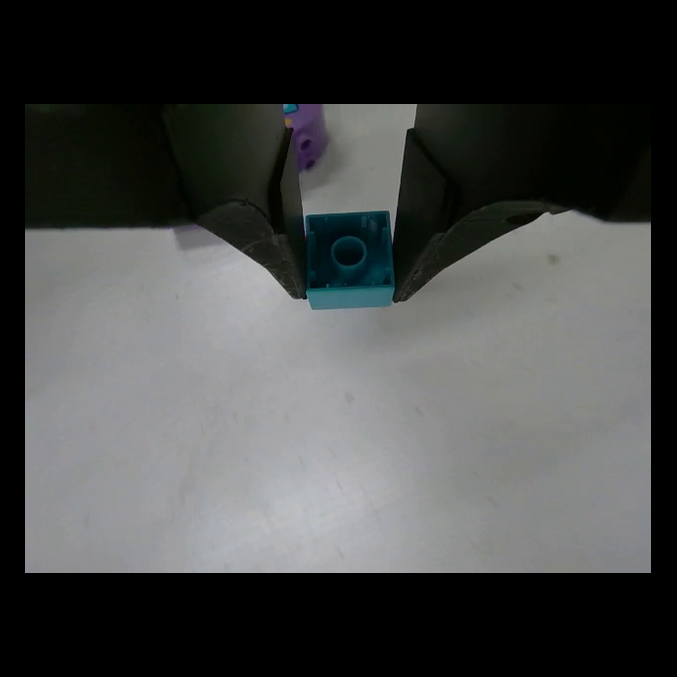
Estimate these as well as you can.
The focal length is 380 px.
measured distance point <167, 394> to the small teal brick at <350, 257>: 13cm
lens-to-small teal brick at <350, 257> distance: 14cm
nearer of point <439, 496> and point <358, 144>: point <439, 496>
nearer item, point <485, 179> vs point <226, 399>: point <485, 179>
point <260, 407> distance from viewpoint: 20cm
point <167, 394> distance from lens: 20cm
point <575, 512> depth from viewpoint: 18cm
